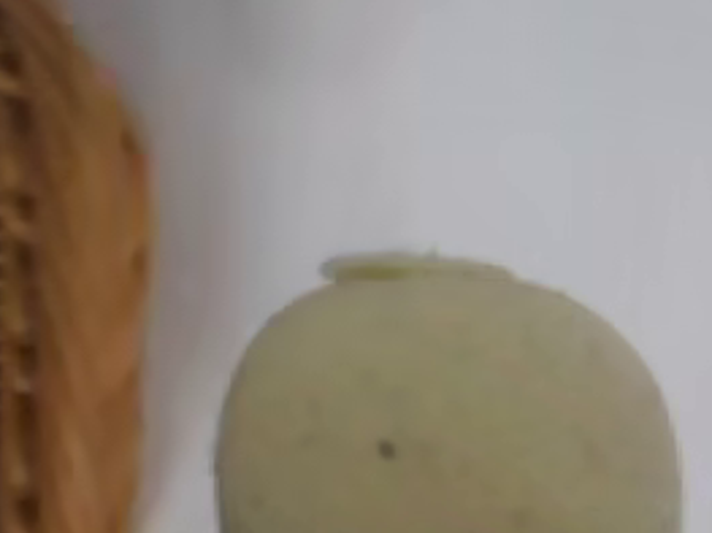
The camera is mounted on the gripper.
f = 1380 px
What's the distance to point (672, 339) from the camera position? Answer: 26.2 cm
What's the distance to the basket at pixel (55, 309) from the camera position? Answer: 20.7 cm
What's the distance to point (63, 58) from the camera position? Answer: 20.6 cm
